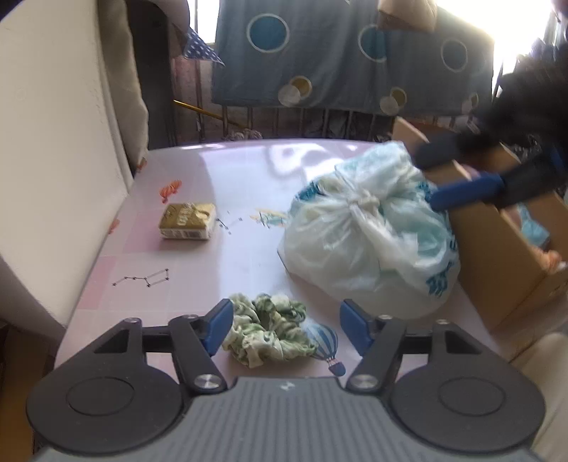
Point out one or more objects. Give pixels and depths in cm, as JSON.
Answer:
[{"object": "pink table", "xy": [213, 277], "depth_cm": 31.8}, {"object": "blue circle-patterned cloth", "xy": [337, 53], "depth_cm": 111.7}, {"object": "small gold-wrapped block", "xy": [188, 220], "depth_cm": 34.5}, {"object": "cardboard box", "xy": [497, 249], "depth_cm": 24.1}, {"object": "knotted pale plastic bag", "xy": [366, 242], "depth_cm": 27.4}, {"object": "green-and-white fabric scrunchie", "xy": [270, 331], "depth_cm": 22.5}]

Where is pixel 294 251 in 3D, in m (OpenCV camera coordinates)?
(0.007, 0.011, 0.316)

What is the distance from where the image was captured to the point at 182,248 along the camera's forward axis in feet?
1.15

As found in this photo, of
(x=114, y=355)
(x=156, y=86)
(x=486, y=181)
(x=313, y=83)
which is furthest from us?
(x=313, y=83)

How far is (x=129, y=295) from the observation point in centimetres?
28.8

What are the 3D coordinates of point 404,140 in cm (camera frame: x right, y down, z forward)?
(21.1, -18.3, 42.0)

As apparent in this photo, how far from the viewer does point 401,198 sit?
29.7 cm

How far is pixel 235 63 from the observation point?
1.13 metres

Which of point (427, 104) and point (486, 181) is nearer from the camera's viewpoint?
point (486, 181)

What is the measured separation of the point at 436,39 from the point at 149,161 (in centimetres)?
156.8

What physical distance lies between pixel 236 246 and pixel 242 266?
0.04 metres

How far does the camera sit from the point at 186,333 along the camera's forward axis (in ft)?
0.28

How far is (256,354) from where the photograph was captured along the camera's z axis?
209 millimetres

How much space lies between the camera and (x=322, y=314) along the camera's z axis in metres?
0.29

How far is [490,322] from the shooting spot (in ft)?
0.81

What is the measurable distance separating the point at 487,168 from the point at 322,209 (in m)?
0.49

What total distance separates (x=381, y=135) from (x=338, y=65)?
1.774 feet

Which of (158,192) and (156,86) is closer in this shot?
(158,192)
